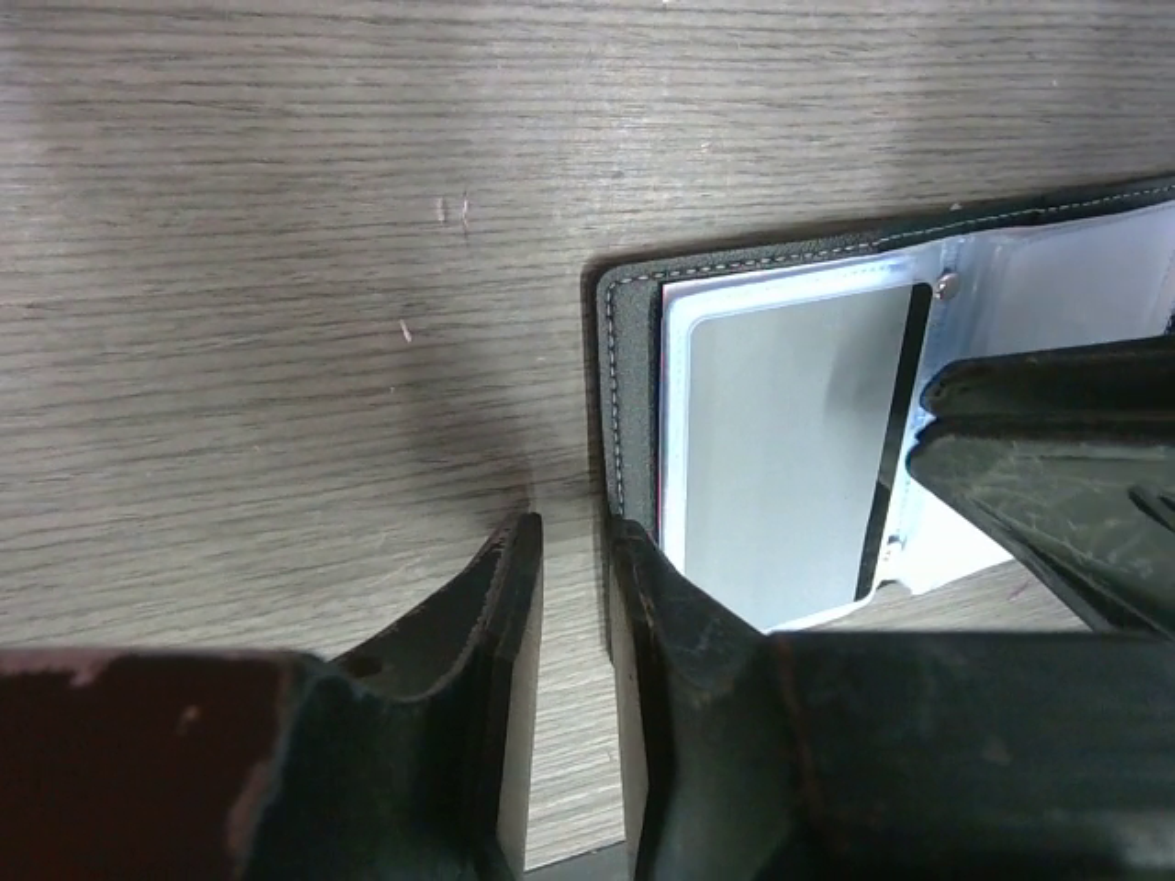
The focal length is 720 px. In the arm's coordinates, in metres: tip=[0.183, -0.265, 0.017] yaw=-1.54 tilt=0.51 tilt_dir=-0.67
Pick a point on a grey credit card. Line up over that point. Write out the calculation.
Grey credit card: pixel (790, 441)
Where the gripper would land: (564, 517)
Gap right in the picture: about 0.050 m
Gap up in the picture: about 0.012 m
Picture right, in the arm's axes = (cos(yaw), sin(yaw)) = (cos(-1.54), sin(-1.54)) = (0.031, -1.000)
Picture up, in the arm's axes = (-sin(yaw), cos(yaw)) = (1.000, 0.031)
Move = gap right * picture right + gap up * picture up = 0.050 * (0.031, -1.000) + 0.012 * (1.000, 0.031) = (0.014, -0.050) m
New position = tip + move = (0.183, -0.265) + (0.014, -0.050) = (0.197, -0.315) m
Length of the move = sqrt(0.014^2 + (-0.050)^2) = 0.052 m
Lined up before moving (within 0.02 m)? 0.052 >= 0.02, so no
